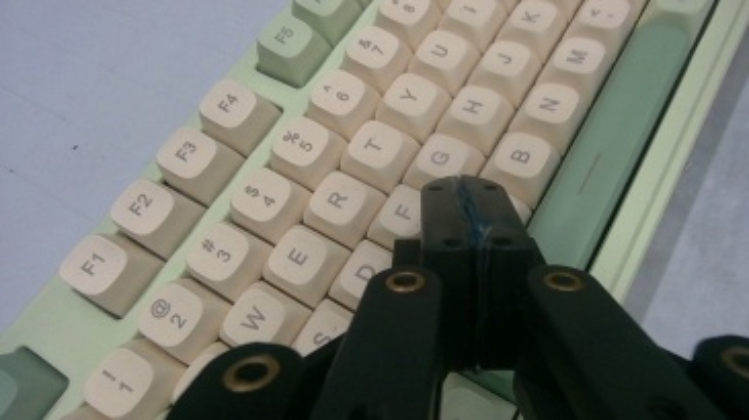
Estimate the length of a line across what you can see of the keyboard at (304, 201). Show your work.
Real span ≈ 21.3 cm
Opposite edges: (42, 291), (731, 55)
Apparent span = √((731 - 42)² + (291 - 55)²) = 728 px
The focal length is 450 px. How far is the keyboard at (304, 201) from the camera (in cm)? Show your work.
Depth = focal length × real span / apparent span = 450 × 21.3 / 728 = 13.2 cm
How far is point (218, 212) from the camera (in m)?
0.13
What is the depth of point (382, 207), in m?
0.12
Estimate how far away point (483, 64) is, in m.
0.13
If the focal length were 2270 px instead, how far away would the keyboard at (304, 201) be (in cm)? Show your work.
Depth = focal length × real span / apparent span = 2270 × 21.3 / 728 = 66.4 cm
